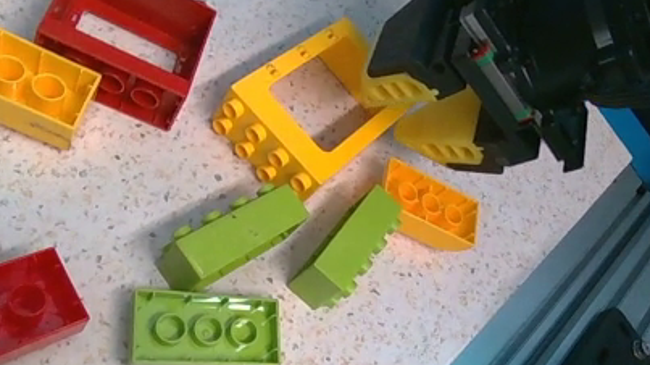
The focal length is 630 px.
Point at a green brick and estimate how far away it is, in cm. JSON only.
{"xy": [326, 280], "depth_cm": 29.1}
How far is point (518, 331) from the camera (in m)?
0.39
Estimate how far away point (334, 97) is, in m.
0.37
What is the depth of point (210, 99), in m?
0.33
